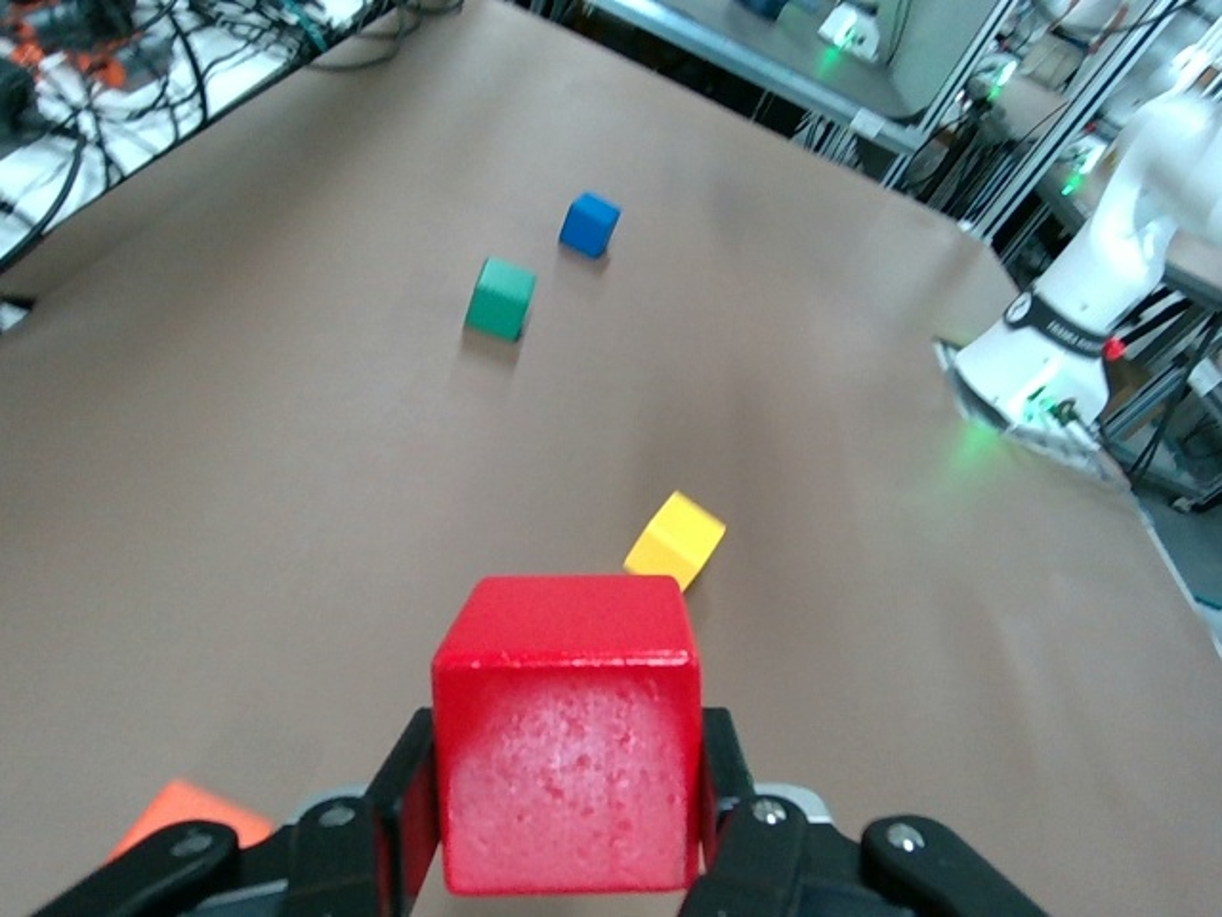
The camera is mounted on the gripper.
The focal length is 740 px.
Operator: Can you estimate how wide the blue cube near (592, 218) actually is?
Robot: about 5.4 centimeters
Operator: Can you estimate how wide the green cube near (499, 306) actually is?
Robot: about 4.8 centimeters
Operator: Could you figure out which of the blue cube near (592, 218) and the green cube near (499, 306) is farther away?
Robot: the blue cube
Operator: Checking: how far is the red block near (566, 677) from my camera right now?
Robot: about 13.4 centimeters
